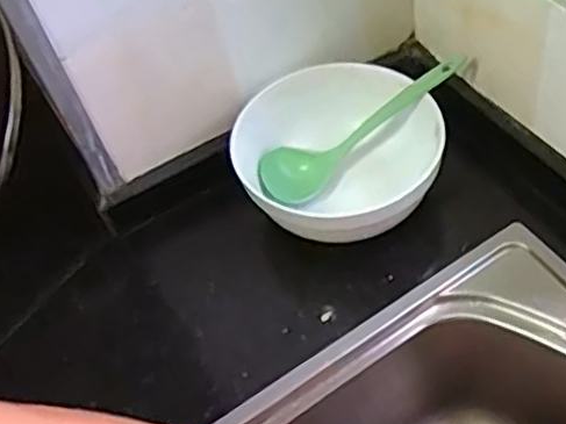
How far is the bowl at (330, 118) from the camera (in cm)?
70.9
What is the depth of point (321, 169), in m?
0.702
